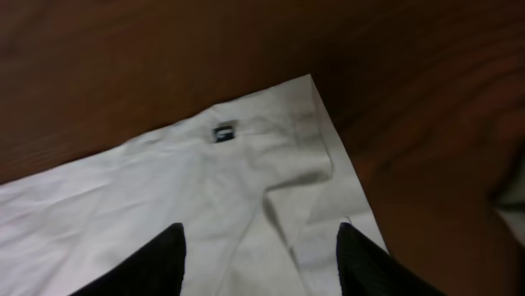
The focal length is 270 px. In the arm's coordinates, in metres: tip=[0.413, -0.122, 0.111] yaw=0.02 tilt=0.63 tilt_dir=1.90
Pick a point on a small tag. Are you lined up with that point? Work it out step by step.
Small tag: pixel (225, 131)
Spot straight below the gripper: (293, 217)
Offset right in the picture ~ -0.055 m
Offset up in the picture ~ 0.068 m
Picture right, in the arm's axes = (cos(yaw), sin(yaw)) = (cos(0.02), sin(0.02)) = (1.000, 0.020)
Picture up, in the arm's axes = (-sin(yaw), cos(yaw)) = (-0.020, 1.000)
Move = offset right * picture right + offset up * picture up = -0.055 * (1.000, 0.020) + 0.068 * (-0.020, 1.000) = (-0.056, 0.067) m
New position = tip + move = (0.413, -0.122) + (-0.056, 0.067) = (0.357, -0.055) m
Length of the move = sqrt((-0.056)**2 + 0.067**2) = 0.087 m
Lined up (within 0.02 m)? 0.087 >= 0.02, so no
